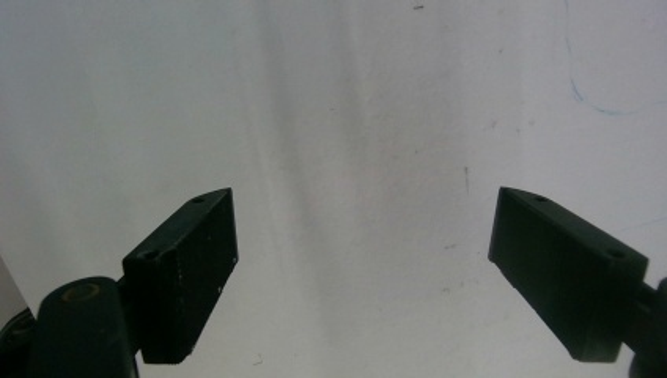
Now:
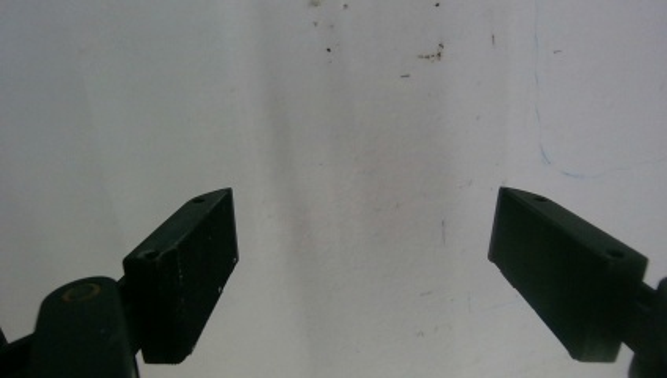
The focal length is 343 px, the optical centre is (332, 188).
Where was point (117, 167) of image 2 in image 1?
[120, 122]
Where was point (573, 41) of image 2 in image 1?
out of view
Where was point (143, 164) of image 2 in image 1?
[147, 117]
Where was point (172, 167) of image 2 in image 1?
[176, 119]
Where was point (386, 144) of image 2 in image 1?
[400, 84]
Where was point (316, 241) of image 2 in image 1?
[331, 193]
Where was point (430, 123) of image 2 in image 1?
[448, 59]
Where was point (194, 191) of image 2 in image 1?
[200, 144]
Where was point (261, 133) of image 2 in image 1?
[267, 77]
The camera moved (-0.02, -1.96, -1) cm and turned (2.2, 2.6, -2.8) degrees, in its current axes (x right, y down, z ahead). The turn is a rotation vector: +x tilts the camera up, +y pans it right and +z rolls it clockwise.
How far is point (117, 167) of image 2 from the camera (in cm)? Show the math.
In image 1: (120, 122)
Lens distortion: small
With the camera's turn undone = (120, 122) rotated by (-2.2, -2.6, 2.8) degrees = (103, 123)
Shift in y = 123 − 167 = -44 px
Pixels from centre = 123 − 188 = -65 px
Depth = (focal length × move down − pixels from centre × move ahead) ÷ shift = (343 × (-1.96) − (-65) × (-1)) ÷ (-44) = (-672.28 − 65) ÷ (-44) = -737.28 ÷ (-44) = 16.8 cm
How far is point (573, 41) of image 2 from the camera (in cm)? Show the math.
In image 1: out of view, so can't triangulate
Depth by eye ≈ 18.5 cm
